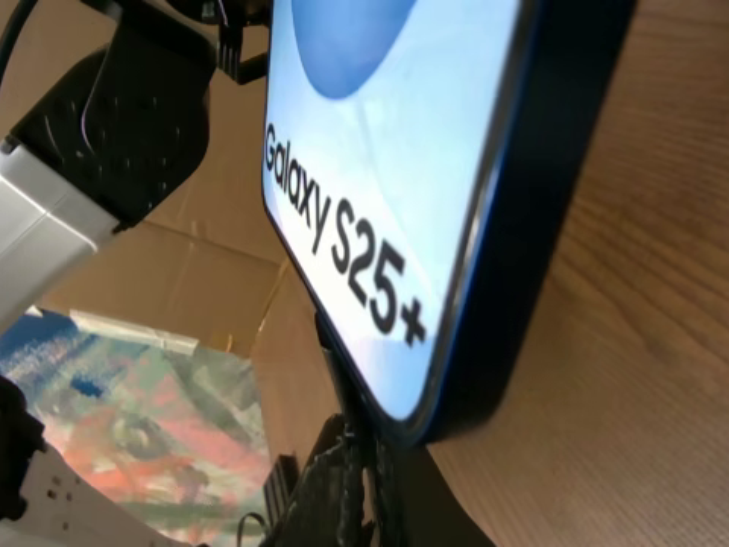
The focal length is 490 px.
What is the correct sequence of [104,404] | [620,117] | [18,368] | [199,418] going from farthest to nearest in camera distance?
[199,418] > [104,404] > [18,368] > [620,117]

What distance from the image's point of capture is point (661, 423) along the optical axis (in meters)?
0.27

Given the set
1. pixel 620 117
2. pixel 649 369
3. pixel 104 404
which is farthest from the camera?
pixel 104 404

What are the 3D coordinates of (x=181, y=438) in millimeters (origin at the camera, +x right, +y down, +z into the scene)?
(-397, 358, 1058)

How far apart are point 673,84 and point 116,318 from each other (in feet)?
2.97

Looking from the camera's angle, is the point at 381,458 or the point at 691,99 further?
the point at 691,99

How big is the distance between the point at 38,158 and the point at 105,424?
0.95 meters

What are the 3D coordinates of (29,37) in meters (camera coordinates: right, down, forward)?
(-0.479, -0.338, 0.686)

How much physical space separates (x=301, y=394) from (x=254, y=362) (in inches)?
10.89

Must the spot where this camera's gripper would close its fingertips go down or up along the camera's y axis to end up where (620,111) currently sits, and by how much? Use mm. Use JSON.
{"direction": "up", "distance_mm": 153}

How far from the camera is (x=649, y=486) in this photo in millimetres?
269

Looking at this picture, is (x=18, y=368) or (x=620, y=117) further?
(x=18, y=368)

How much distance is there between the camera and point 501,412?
14.74 inches

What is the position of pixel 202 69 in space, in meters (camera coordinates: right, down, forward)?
(-0.067, -0.084, 0.201)

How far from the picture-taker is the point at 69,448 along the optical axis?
3.260 feet

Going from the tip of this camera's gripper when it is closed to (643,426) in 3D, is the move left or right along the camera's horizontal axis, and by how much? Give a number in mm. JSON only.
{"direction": "right", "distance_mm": 161}

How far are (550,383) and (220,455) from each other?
37.15 inches

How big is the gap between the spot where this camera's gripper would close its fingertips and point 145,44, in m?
0.18

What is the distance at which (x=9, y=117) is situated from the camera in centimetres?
71.8

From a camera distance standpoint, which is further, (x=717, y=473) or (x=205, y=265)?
(x=205, y=265)

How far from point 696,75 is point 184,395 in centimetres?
99.1

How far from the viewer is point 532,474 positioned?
0.34 m

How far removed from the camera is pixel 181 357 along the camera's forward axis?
980mm

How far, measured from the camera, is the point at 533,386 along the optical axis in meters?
0.36

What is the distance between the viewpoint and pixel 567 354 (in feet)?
1.12

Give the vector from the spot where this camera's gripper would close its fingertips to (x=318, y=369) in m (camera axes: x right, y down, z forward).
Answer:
(-0.063, 0.100, 0.593)

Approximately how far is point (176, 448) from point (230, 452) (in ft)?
0.38
